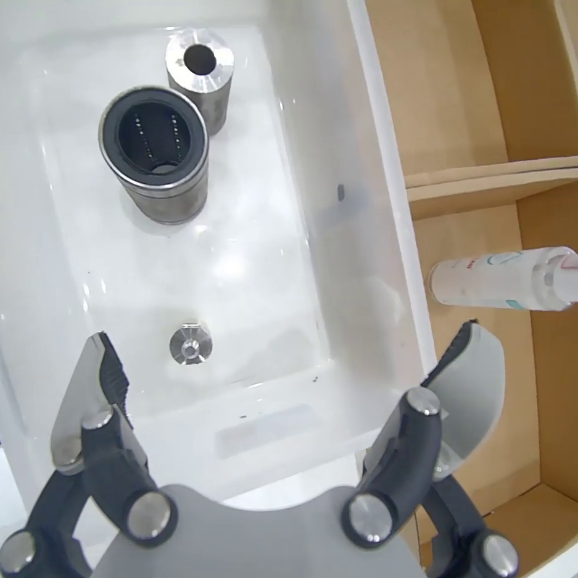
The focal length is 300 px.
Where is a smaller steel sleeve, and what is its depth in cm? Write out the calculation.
Pixel: (200, 74)
Endpoints: (168, 82), (231, 82)
Size in the image = 231 − 168 = 63 px
Real size ≈ 3.5 cm
Distance from the camera = focal length × real size / size in the image = 300 × 3.5 / 63 = 16.7 cm
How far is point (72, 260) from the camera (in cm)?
19.5
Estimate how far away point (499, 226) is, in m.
0.268
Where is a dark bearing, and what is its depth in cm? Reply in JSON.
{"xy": [155, 160], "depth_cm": 19.6}
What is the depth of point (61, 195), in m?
0.191
